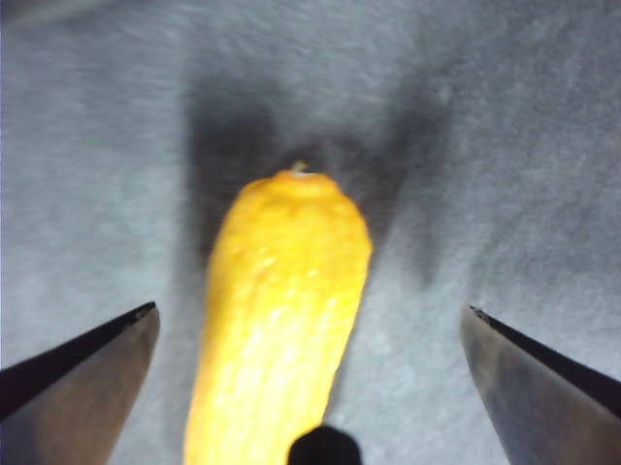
The distance between the lens and point 336,244 is 0.110 m.
The distance between the lens and point 416,392 is 0.095 m.
The distance between the lens and point 99,285 is 0.156 m.
The distance between the lens and point 20,212 is 0.151 m.
The distance between the lens and point 277,387 is 0.108 m.
The distance between the lens and point 321,78 is 0.136 m.
The camera is separated from point 206,197 by 0.146 m.
